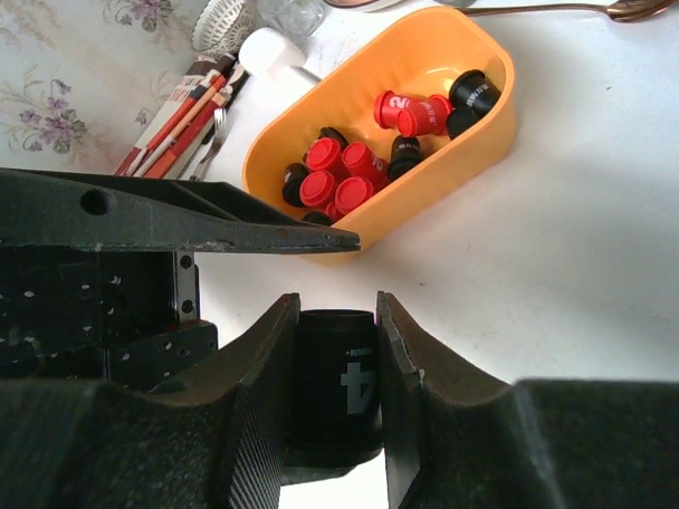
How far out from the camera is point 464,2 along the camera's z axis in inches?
17.70

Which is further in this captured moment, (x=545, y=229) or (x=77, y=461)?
(x=545, y=229)

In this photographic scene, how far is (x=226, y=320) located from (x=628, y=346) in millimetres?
350

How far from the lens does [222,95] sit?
0.607 metres

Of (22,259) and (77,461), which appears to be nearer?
(77,461)

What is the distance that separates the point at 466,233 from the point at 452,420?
1.052 ft

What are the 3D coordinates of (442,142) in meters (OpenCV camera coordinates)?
(0.092, -0.100, 0.390)

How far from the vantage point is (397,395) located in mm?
74

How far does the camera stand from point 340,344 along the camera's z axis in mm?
123

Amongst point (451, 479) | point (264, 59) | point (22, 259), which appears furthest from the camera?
point (264, 59)

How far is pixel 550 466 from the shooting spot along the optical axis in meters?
0.030

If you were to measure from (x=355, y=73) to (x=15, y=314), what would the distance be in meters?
0.358

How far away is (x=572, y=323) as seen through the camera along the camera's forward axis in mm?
286

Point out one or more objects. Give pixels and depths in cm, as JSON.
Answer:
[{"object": "black capsule", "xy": [337, 374], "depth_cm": 12.2}, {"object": "orange storage basket", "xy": [430, 201], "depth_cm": 36.5}]

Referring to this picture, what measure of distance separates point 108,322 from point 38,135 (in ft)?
2.032

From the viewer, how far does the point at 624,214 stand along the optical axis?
0.294 metres

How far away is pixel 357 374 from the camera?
0.123 metres

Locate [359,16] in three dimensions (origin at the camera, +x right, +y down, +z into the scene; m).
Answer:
(0.024, -0.296, 0.541)
